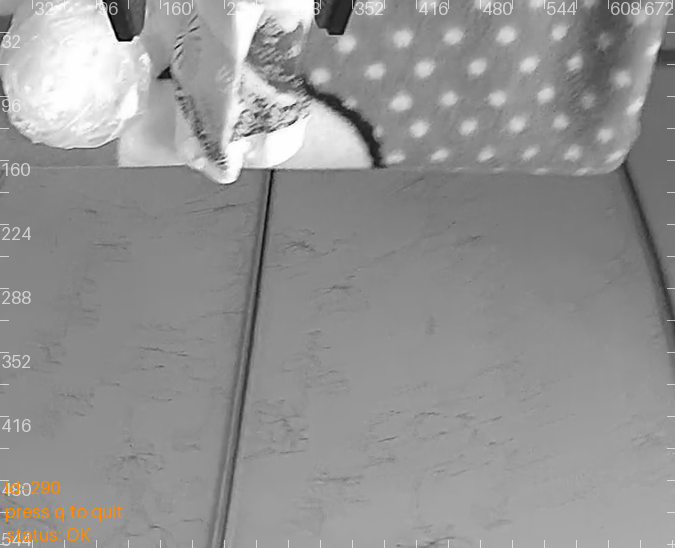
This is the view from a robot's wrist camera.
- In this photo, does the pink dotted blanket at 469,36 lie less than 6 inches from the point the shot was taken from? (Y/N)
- N.
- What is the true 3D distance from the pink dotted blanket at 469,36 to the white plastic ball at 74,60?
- 6 inches.
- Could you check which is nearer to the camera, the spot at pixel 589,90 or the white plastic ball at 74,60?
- The white plastic ball at 74,60.
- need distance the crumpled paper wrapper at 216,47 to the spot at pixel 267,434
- 15 inches.
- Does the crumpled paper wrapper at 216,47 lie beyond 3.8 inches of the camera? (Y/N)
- Y.
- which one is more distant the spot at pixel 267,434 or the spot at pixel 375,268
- The spot at pixel 375,268.
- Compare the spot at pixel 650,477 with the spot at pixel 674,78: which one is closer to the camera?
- The spot at pixel 650,477.
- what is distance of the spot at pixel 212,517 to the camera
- 18 inches.
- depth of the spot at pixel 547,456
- 18 inches.
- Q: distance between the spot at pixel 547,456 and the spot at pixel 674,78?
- 20 inches.
